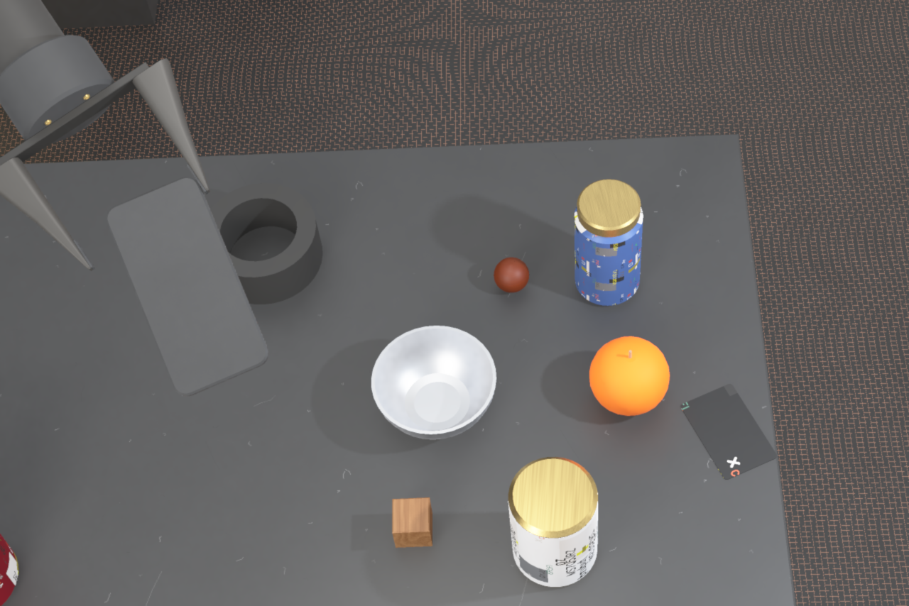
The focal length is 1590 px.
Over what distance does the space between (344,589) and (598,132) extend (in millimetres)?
1557

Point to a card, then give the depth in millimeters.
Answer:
(728,431), 1452 millimeters

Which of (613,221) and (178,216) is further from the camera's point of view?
(613,221)

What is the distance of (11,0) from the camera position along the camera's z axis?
118.4 centimetres

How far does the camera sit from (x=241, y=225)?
62.96 inches

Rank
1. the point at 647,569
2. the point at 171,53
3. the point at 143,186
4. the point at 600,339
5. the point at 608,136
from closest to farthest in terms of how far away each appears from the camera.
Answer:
the point at 647,569 < the point at 600,339 < the point at 143,186 < the point at 608,136 < the point at 171,53

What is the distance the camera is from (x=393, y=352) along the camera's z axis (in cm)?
148.1

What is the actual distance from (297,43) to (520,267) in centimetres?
155.4

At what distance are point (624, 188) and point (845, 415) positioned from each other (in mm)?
1149

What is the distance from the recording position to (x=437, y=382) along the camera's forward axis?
4.914 feet

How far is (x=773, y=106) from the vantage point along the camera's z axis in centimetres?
281.3

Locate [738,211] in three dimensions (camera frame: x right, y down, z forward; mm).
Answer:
(282, -91, 1586)

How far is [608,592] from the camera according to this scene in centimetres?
137.7

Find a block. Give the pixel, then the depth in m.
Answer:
(412, 522), 1.389 m

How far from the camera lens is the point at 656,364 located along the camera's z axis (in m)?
1.427

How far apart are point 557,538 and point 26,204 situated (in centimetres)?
49.3

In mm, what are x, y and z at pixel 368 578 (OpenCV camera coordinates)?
(-76, 242, 1399)

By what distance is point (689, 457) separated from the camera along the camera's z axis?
1442 mm

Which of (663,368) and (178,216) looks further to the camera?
(663,368)
